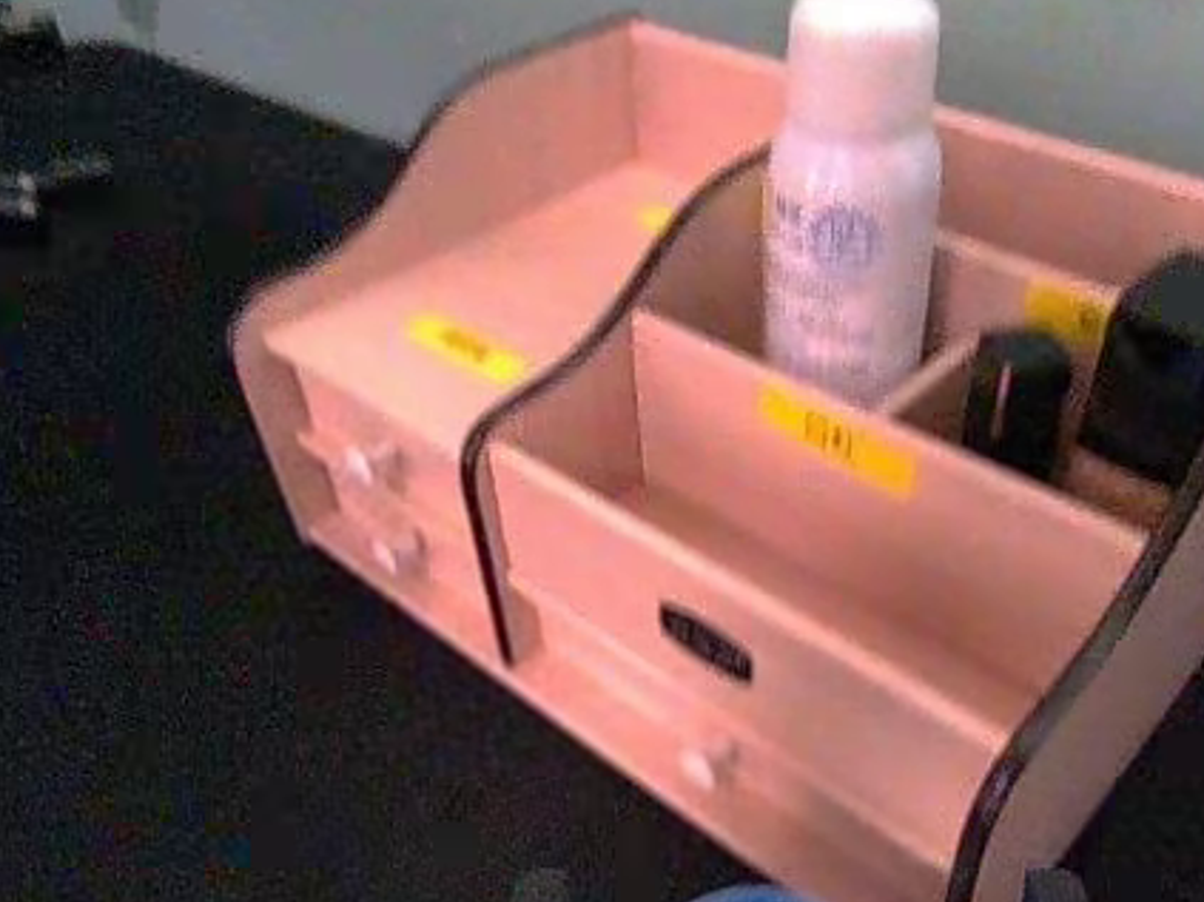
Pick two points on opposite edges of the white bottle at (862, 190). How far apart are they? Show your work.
Real size ≈ 4.2 cm
Endpoints: (771, 181), (938, 198)
Apparent size = √((938 − 771)² + (198 − 181)²) = 168 px
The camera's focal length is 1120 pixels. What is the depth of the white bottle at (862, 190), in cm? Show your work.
Depth = focal length × real size ÷ apparent size = 1120 × 4.2 ÷ 168 = 28.0 cm
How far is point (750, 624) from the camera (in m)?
0.26
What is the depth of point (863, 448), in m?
0.29
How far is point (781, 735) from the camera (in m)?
0.28
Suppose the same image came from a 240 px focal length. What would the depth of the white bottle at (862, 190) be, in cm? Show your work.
Depth = focal length × real size ÷ apparent size = 240 × 4.2 ÷ 168 = 6.0 cm
